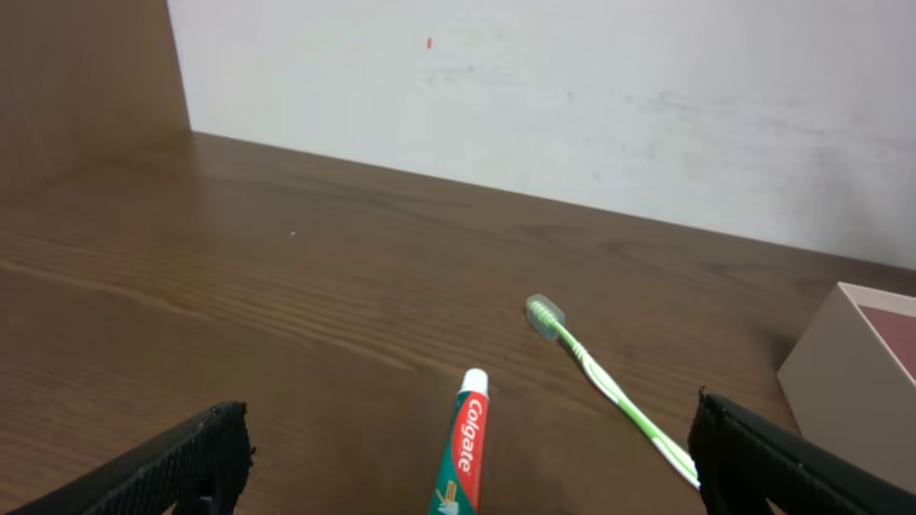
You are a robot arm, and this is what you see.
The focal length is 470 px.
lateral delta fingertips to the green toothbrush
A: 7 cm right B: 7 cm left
A
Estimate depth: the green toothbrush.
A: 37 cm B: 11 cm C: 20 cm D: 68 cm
A
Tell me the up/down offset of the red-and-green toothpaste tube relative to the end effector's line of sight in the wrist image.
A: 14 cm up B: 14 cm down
B
